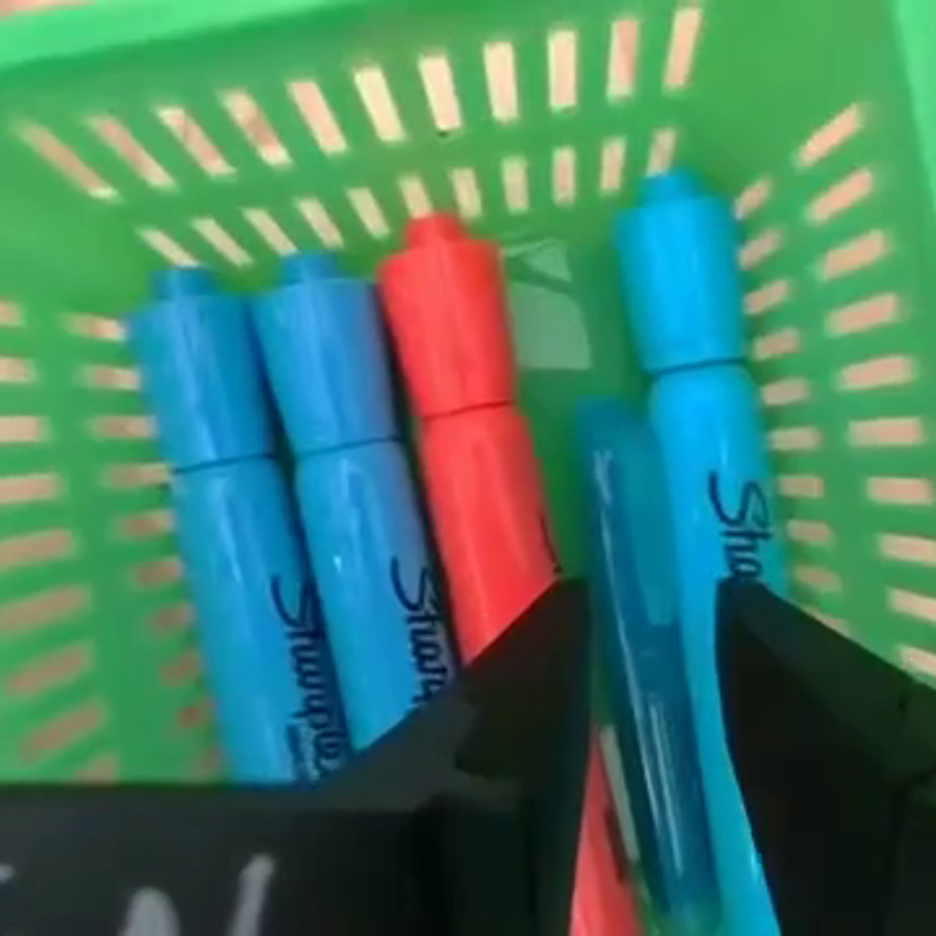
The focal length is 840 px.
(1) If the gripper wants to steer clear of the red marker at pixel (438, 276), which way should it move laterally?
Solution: Right
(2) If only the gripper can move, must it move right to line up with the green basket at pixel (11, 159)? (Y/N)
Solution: N
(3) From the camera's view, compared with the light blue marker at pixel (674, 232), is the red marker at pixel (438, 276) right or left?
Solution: Left
